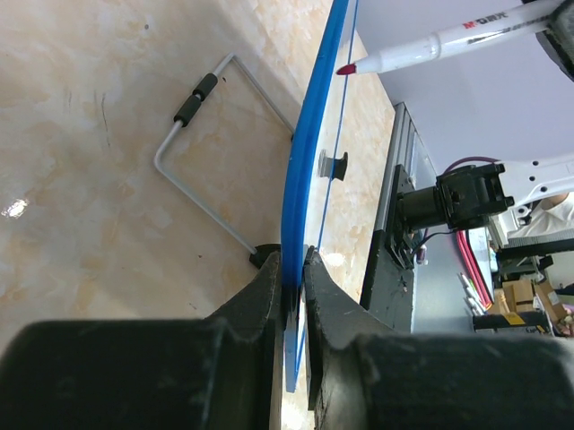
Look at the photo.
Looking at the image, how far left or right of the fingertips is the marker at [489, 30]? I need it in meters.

Roughly 0.068 m to the right.

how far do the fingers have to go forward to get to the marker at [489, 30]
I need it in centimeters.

Around 4.6 cm forward.

